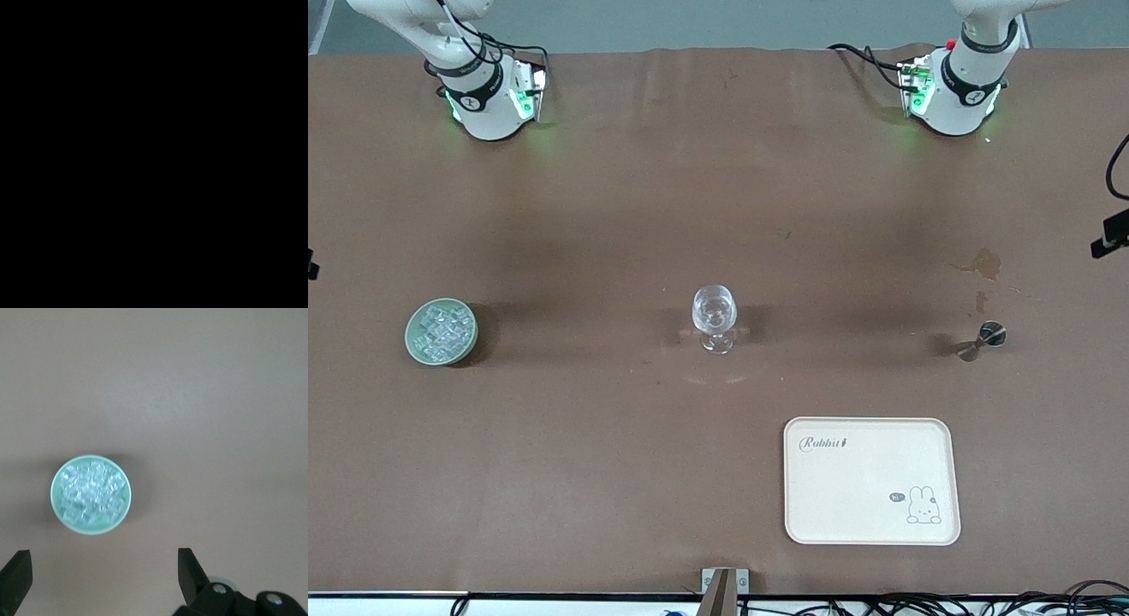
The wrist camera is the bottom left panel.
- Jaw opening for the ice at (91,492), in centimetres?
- 9.9 centimetres
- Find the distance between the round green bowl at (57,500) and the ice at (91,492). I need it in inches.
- 2.3 inches
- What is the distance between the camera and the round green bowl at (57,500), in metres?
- 0.422 metres
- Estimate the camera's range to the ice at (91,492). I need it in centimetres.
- 42.5 centimetres
